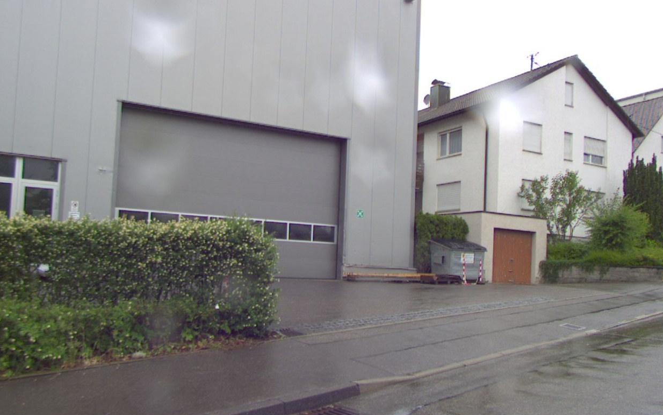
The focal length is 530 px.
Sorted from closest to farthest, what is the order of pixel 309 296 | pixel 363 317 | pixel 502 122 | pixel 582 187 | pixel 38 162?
pixel 363 317, pixel 309 296, pixel 38 162, pixel 582 187, pixel 502 122

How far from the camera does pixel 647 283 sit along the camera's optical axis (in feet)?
61.7

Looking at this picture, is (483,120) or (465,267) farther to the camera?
(483,120)

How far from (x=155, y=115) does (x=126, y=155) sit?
153 cm

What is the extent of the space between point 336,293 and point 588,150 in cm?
2197

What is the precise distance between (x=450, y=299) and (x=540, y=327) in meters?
3.39

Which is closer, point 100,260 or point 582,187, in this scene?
point 100,260

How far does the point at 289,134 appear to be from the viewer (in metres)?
18.9

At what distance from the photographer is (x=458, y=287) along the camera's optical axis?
55.9ft

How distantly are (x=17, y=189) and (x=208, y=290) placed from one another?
33.5ft

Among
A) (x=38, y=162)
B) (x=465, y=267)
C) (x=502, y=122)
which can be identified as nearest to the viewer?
(x=38, y=162)

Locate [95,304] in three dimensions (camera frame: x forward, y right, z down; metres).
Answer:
(6.00, -2.76, 1.09)

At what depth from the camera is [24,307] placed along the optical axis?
533 centimetres

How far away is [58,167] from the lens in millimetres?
14638

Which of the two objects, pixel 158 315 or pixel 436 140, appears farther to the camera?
pixel 436 140

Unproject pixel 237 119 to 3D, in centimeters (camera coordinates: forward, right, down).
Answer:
(1755, -314, -280)

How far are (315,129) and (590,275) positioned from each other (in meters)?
12.3

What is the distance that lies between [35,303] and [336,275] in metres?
14.5

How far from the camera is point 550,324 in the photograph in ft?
32.7

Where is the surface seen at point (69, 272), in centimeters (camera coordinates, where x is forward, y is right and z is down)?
(622, -319, 76)

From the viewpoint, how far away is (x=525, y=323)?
9.92m

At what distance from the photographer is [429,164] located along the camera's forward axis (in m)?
30.1

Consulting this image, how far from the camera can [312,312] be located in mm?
9682
